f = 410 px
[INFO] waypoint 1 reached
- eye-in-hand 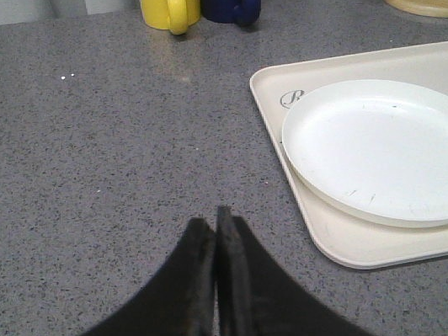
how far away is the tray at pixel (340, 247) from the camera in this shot Estimated at 0.313 m.
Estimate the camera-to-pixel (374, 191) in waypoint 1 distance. That's 0.347 m.
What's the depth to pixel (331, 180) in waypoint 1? Approximately 0.357 m.
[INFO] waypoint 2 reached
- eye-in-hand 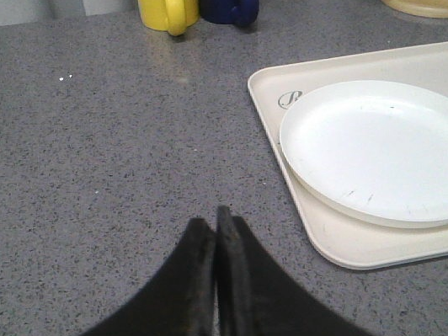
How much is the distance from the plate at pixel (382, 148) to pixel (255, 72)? Around 0.183 m.
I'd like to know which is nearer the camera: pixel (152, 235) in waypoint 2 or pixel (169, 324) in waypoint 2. The nearer one is pixel (169, 324) in waypoint 2.
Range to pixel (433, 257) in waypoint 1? The depth is 0.305 m.
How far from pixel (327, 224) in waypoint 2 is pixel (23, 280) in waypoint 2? Around 0.231 m.
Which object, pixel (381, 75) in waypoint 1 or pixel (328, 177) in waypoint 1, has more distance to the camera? Pixel (381, 75) in waypoint 1.
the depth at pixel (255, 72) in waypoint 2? Estimated at 0.495 m.
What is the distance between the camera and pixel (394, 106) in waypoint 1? Depth: 0.426 m.
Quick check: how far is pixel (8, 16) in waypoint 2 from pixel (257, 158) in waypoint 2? Just about 0.483 m.
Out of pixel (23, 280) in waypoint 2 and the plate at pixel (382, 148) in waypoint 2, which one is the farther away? That's the plate at pixel (382, 148) in waypoint 2.
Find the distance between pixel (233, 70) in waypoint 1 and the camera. It's about 0.497 m away.
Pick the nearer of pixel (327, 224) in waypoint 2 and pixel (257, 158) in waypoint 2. It's pixel (327, 224) in waypoint 2.
